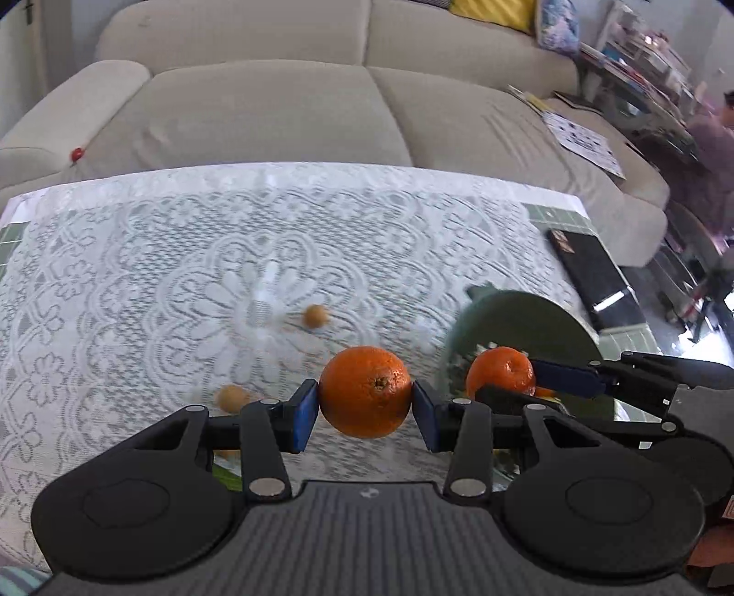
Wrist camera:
1. Give the depth of the beige sofa located at x=275, y=106 relative to the camera.
Looks like 629 mm.
2. Give me the range from the camera to point x=192, y=319.
It's 329 mm away.
3. Depth of the cloth located at x=315, y=317 from the viewer?
Approximately 341 mm.
4. What's the camera's distance to point x=269, y=473?
64 mm.
5. Tell me which of point x=142, y=138 and the bowl located at x=528, y=317 is more distant from the lens.
Point x=142, y=138 lies farther out.
6. i need the depth for point x=585, y=197
740 mm.
